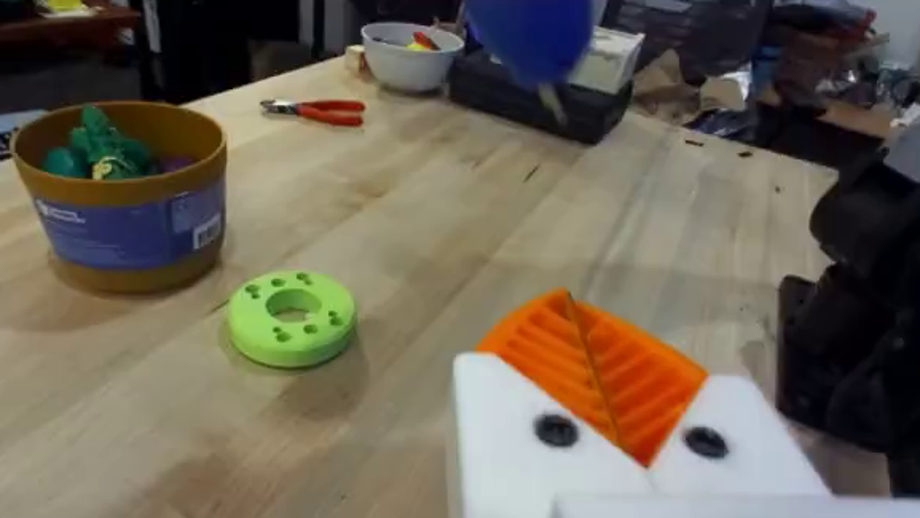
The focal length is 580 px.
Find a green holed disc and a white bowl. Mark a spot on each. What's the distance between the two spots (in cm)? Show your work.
Green holed disc: pixel (290, 306), depth: about 42.5 cm
White bowl: pixel (410, 70), depth: about 82.0 cm
Gap in the image plane: about 32.8 cm
Depth gap = 82.0 - 42.5 = 39.5 cm
Distance = sqrt(gap in the image plane^2 + depth gap^2) = sqrt(32.8^2 + 39.5^2) = 51.3 cm
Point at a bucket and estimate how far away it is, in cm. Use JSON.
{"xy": [134, 230], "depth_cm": 38.5}
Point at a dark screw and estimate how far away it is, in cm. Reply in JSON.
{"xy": [555, 431], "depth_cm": 11.4}
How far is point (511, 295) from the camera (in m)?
0.482
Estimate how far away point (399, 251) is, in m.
0.517
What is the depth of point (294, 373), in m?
0.382
